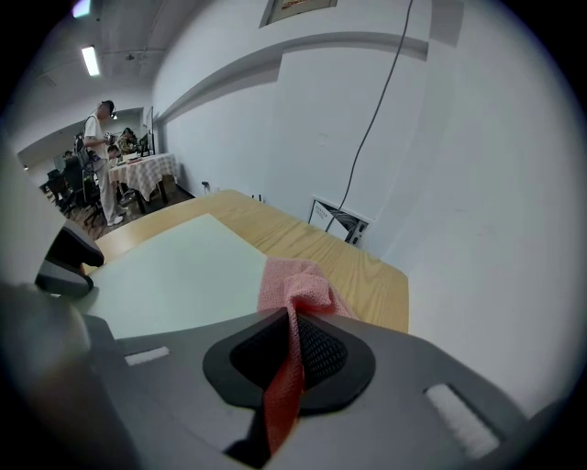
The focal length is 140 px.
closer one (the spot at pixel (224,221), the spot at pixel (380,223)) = spot at pixel (224,221)
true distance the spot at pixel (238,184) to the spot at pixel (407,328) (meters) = 1.333
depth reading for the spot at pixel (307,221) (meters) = 0.783
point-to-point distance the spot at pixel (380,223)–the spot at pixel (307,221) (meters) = 0.384
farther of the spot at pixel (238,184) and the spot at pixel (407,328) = spot at pixel (238,184)
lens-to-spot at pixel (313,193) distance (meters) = 0.689
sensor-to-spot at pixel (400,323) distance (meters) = 0.165
